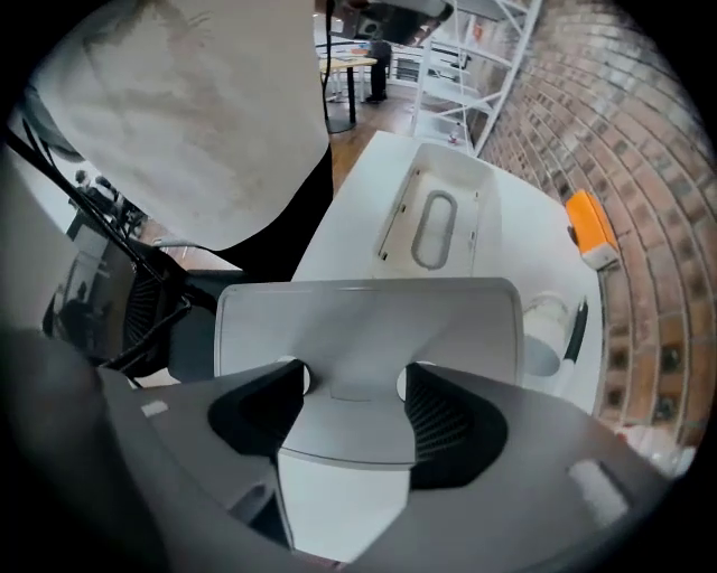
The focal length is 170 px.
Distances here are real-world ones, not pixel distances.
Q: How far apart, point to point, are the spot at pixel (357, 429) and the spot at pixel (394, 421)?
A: 2.6 centimetres
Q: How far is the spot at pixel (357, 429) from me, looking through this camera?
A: 9.6 centimetres
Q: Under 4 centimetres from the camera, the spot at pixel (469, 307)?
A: no
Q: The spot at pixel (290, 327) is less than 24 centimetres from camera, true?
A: yes
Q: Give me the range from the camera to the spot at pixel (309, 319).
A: 11.0 centimetres
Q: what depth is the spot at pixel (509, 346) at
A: 9.9 centimetres
